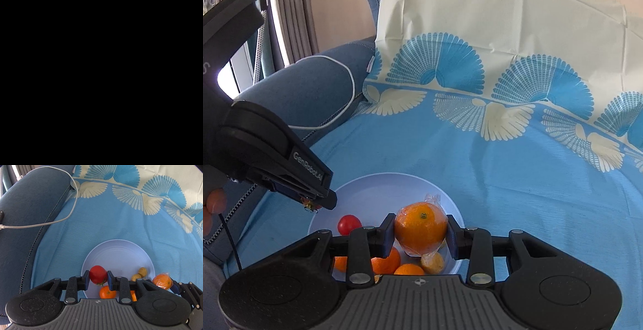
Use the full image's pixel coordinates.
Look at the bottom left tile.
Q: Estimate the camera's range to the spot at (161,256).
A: 26.2 cm
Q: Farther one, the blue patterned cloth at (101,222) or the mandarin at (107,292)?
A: the blue patterned cloth
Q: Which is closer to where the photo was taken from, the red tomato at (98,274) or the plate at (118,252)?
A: the red tomato
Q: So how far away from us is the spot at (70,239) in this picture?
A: 25.9 cm
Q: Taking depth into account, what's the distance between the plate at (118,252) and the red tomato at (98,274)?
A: 13.2 cm
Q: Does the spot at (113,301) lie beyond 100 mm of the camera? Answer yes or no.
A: no
